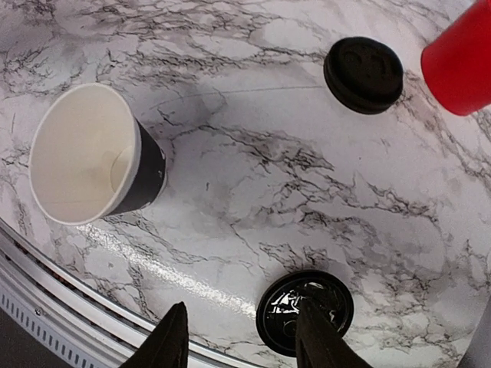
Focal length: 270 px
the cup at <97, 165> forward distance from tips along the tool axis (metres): 0.142
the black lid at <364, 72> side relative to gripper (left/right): right
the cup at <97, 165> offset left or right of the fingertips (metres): left: 0.129
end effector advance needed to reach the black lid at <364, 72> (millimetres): 186
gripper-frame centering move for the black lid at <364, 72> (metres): right: 0.122, then up: 0.085
